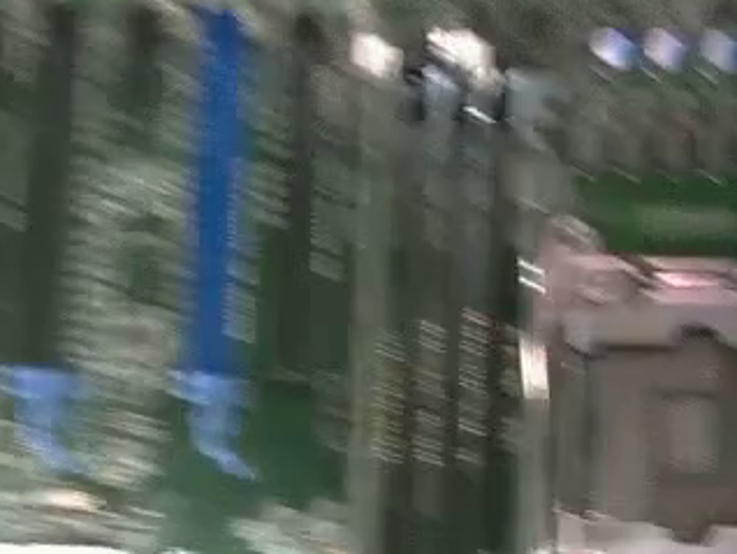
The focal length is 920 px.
Query: I'd like to know the distance between point (x=105, y=327) and point (x=680, y=68). [millimeters] Number only.
Result: 155
Query: Estimate, in the real 3D scene, the distance from point (x=680, y=228) to point (x=638, y=5). [millimeters] Number only.
Result: 57
Query: Range to point (x=680, y=68) in millimeters? Number only.
Result: 228
